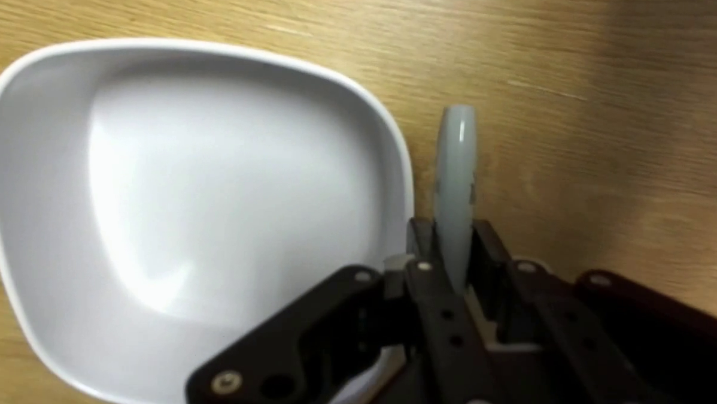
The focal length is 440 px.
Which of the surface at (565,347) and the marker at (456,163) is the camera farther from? marker at (456,163)
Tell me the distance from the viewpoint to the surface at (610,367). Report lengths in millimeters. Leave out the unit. 80
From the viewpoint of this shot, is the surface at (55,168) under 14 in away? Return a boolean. true
